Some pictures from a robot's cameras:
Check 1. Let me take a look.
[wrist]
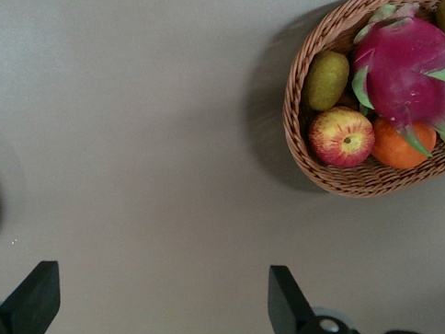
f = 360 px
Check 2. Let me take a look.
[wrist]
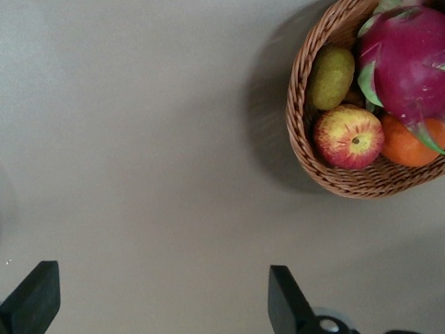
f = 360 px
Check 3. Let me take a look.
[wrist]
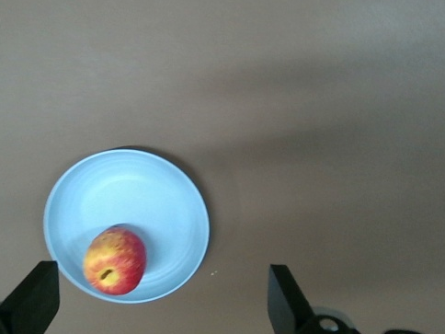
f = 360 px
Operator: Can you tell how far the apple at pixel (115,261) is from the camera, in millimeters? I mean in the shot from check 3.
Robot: 397
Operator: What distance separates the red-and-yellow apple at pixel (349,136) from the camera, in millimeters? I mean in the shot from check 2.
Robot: 375
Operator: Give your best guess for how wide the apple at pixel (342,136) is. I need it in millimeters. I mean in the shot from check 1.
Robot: 76
